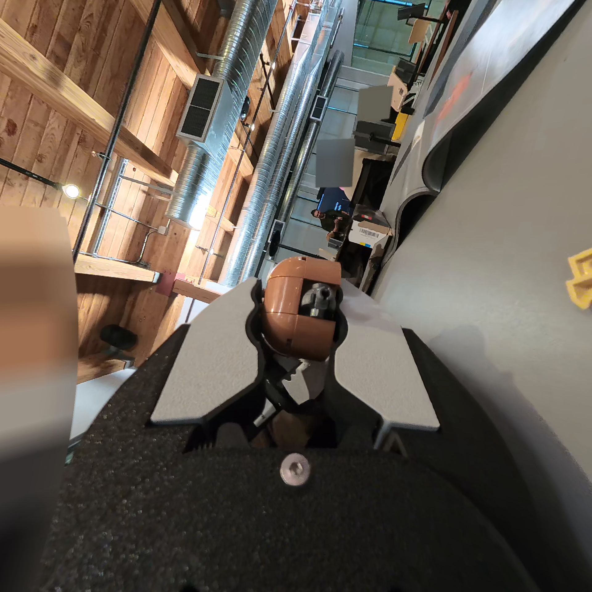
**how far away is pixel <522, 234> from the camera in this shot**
Around 0.113 meters.

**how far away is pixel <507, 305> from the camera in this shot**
Around 0.108 meters.

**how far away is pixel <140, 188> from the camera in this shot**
Around 3.042 meters.

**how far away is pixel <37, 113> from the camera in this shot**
Around 1.911 meters.

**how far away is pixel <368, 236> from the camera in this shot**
Around 0.463 meters.

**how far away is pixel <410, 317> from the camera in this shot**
Around 0.215 meters.

